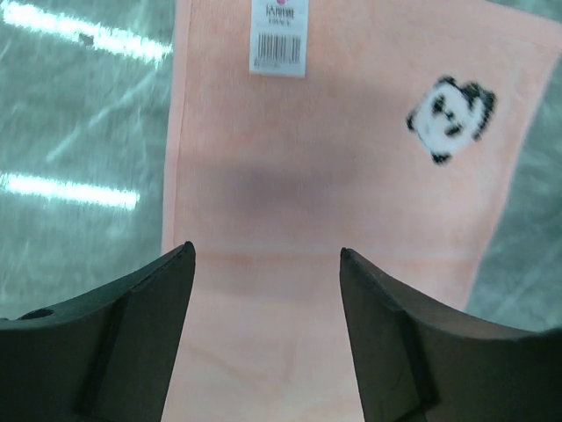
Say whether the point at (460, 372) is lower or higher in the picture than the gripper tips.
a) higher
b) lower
b

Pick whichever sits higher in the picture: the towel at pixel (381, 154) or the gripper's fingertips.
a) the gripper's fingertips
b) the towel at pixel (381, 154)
b

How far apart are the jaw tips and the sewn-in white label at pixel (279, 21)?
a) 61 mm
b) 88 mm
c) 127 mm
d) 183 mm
c

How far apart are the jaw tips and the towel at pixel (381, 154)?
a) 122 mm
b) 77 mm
a

